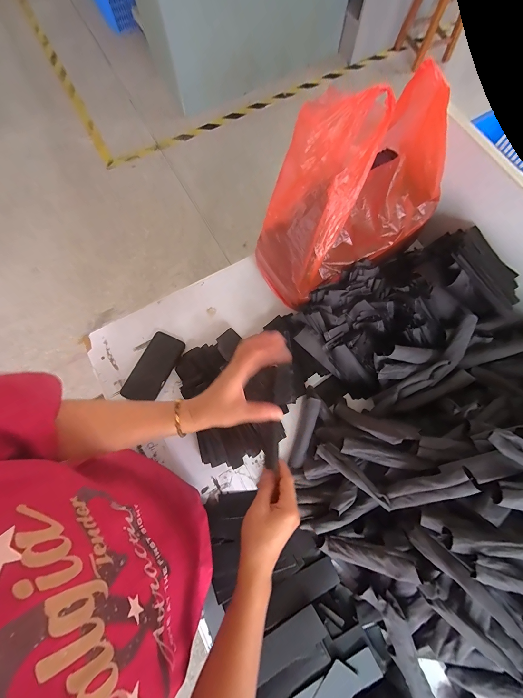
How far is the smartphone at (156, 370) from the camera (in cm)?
64.1
